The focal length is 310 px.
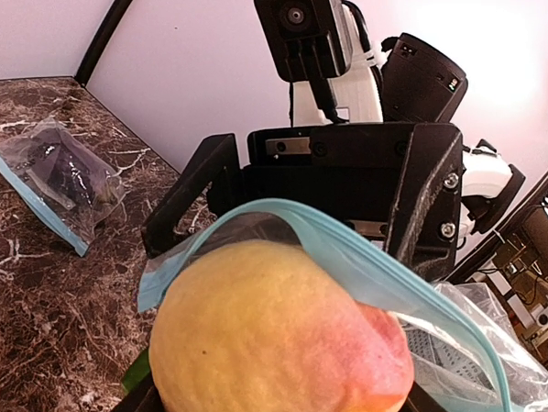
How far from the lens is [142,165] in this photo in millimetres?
559

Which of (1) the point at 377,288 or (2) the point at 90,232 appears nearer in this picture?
(1) the point at 377,288

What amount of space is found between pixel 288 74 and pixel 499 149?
0.614m

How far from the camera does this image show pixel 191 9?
58.5cm

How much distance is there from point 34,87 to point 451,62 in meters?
0.690

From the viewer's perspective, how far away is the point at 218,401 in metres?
0.057

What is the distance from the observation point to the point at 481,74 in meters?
0.502

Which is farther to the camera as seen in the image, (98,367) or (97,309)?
(97,309)

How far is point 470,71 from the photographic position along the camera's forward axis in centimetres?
50.7

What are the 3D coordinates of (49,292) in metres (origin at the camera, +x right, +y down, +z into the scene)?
(-0.238, 0.091, 0.267)

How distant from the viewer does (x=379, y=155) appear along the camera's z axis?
13.8 cm

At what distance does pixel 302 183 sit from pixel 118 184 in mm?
332

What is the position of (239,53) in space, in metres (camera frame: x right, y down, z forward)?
(-0.070, -0.315, 0.597)

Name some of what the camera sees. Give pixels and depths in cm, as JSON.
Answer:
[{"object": "round orange-yellow peach", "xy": [276, 349], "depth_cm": 5.9}]

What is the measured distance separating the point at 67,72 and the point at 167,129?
1.051 feet

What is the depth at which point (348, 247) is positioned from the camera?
0.071 meters

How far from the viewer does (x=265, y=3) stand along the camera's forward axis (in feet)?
0.407
